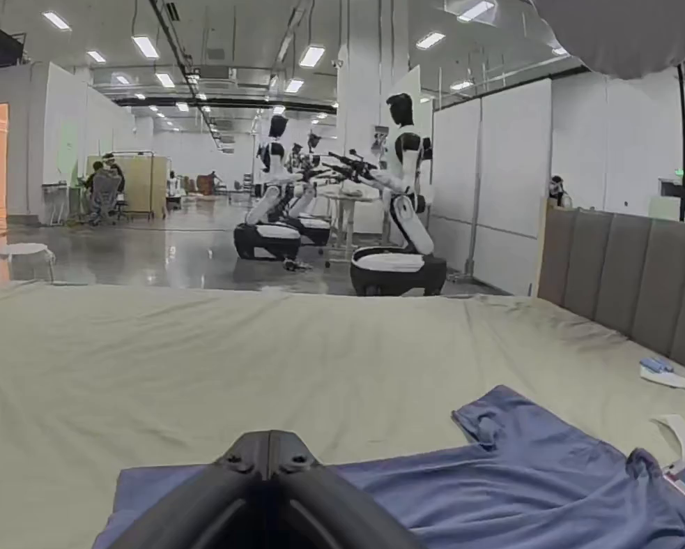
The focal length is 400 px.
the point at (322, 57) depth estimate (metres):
7.46
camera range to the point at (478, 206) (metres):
3.78
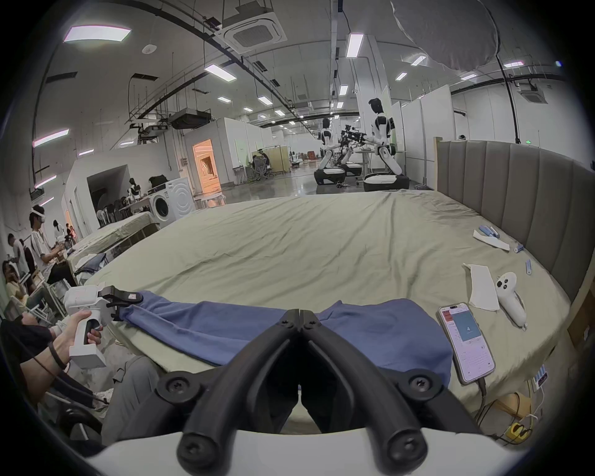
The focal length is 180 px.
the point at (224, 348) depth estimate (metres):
0.23
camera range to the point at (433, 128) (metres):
2.02
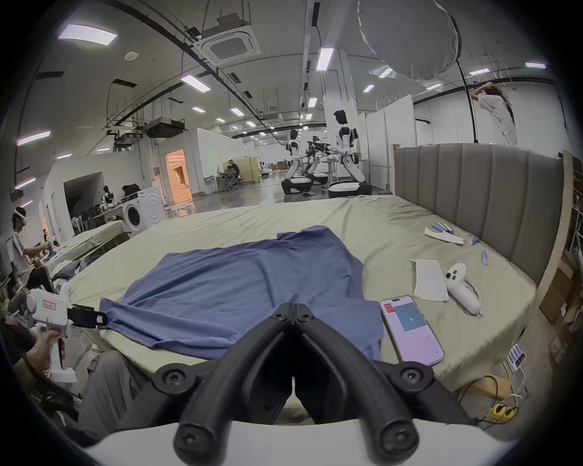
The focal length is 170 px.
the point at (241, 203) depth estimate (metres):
4.35
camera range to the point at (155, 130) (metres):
4.57
